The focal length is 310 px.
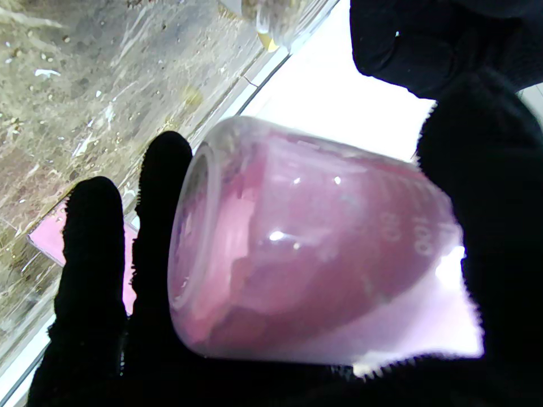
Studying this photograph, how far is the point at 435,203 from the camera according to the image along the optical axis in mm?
85

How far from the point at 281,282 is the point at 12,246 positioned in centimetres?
23.4

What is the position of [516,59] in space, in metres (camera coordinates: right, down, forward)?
(0.115, -0.069, 0.156)

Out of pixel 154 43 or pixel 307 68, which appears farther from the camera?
pixel 307 68

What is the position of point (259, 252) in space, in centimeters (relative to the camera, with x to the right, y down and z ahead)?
(-0.3, 1.1, 7.0)

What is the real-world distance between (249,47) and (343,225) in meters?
0.431

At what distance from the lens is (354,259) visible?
7.7 centimetres

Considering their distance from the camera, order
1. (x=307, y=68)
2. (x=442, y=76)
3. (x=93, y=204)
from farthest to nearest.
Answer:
(x=307, y=68) → (x=442, y=76) → (x=93, y=204)

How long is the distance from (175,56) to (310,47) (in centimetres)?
49.4

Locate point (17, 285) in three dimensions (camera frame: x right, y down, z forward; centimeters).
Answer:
(-22.8, 7.4, 25.5)

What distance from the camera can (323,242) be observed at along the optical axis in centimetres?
7.4

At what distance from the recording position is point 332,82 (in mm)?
643

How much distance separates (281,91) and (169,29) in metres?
0.435

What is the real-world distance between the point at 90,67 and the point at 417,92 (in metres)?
0.181

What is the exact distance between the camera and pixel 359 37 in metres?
0.156

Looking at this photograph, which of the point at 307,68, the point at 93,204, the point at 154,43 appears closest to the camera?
the point at 93,204

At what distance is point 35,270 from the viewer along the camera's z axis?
0.886 feet

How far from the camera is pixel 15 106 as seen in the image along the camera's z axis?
13.1cm

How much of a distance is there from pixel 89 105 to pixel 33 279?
0.204 m

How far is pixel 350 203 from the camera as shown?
0.078 meters

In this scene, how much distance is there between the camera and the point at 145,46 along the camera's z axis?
0.652 feet

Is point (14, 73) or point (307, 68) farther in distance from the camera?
point (307, 68)

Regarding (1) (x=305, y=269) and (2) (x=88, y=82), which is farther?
(2) (x=88, y=82)
